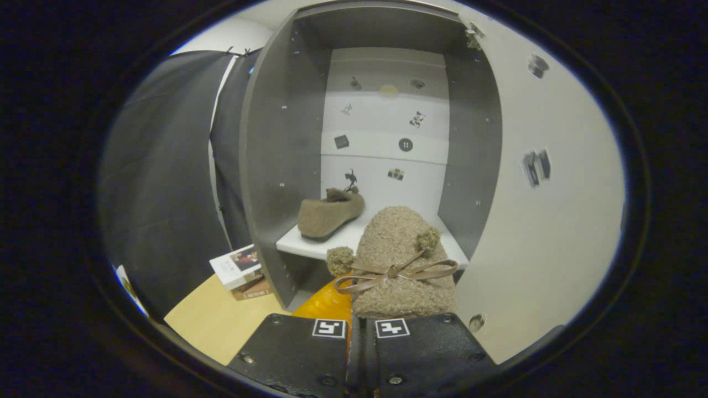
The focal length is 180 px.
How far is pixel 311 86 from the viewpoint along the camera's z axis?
12.92 inches

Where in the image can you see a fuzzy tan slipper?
[399, 260]

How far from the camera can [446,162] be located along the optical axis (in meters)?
0.441

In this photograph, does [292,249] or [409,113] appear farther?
[409,113]

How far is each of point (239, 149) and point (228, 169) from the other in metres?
0.726

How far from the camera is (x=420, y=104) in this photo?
39.7 centimetres

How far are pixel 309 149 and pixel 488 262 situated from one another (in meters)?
0.437

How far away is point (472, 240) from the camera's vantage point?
0.262 metres

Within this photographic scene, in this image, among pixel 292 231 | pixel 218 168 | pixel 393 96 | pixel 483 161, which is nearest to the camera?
pixel 483 161

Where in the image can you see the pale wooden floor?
(222, 320)

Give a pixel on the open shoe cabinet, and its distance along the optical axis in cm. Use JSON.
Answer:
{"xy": [276, 166], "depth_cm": 28.6}

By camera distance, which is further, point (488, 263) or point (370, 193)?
point (370, 193)

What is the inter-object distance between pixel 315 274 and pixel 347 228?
0.225 metres

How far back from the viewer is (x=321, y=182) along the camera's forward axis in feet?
1.671

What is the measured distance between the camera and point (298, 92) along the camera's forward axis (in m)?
0.287

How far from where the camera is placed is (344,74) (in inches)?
15.34

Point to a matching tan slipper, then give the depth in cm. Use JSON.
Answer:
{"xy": [330, 213], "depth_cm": 30.6}

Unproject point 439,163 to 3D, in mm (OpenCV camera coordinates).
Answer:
(216, -133, 446)

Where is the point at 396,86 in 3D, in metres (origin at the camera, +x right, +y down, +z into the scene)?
(0.103, -0.380, 0.388)

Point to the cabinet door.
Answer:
(547, 221)

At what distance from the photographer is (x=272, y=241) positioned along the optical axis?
0.297m

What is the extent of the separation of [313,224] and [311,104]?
1.059 ft
